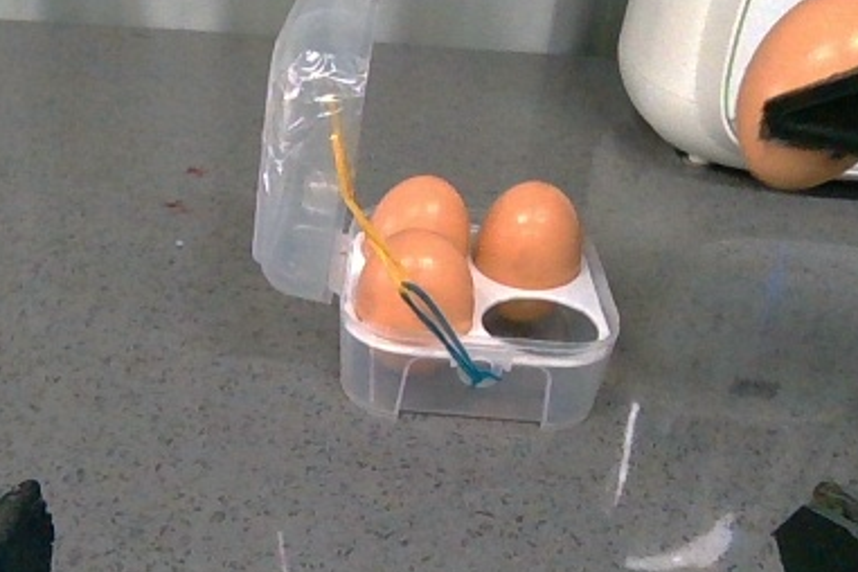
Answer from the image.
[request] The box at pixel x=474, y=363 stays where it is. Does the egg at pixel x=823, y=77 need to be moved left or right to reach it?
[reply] Left
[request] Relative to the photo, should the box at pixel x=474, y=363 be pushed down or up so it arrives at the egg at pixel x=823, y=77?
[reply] Up
